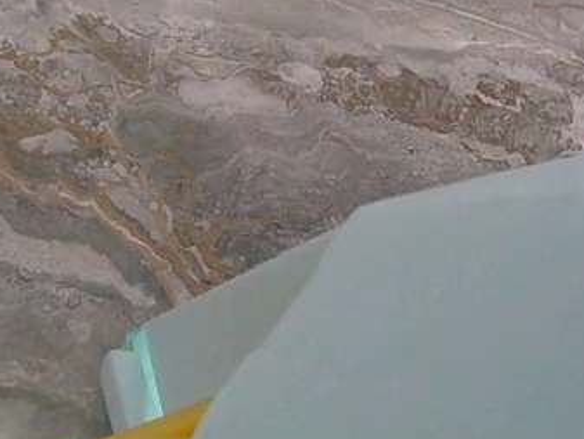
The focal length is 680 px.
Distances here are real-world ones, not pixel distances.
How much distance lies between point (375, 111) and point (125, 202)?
102 millimetres

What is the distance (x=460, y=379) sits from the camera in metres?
0.065

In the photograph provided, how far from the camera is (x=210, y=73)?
0.235m

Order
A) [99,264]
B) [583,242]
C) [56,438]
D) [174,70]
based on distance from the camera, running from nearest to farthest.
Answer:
[583,242]
[56,438]
[99,264]
[174,70]

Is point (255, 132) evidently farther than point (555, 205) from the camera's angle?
Yes

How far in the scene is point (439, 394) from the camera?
0.065 metres

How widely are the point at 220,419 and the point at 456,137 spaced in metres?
0.210

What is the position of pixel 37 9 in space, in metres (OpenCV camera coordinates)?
(-0.084, -0.069, 0.220)

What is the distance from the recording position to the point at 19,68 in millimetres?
210

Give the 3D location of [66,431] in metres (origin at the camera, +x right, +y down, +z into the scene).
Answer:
(-0.057, 0.054, 0.175)

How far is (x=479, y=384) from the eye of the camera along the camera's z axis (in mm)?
63

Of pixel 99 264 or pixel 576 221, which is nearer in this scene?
pixel 576 221

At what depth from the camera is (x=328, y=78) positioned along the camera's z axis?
0.254 metres

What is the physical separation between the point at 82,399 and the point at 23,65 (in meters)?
0.105

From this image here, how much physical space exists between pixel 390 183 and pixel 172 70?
0.086 metres

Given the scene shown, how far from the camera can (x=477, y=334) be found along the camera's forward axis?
66mm

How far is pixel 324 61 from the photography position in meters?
0.256

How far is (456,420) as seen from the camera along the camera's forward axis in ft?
0.205

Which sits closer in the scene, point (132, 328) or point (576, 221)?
point (576, 221)

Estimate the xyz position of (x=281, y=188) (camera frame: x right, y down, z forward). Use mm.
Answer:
(-4, -11, 227)

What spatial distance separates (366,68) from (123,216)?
0.376ft

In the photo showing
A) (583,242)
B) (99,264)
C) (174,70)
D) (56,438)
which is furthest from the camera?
(174,70)
